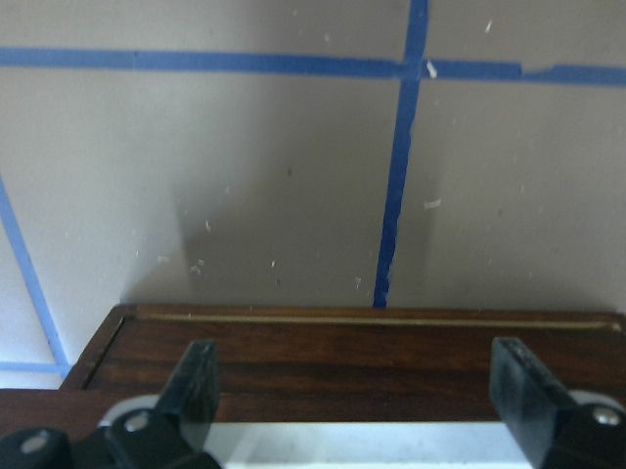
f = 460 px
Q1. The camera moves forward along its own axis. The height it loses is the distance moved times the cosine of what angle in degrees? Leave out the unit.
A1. 31

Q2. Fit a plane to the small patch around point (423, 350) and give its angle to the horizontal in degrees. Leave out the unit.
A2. 87

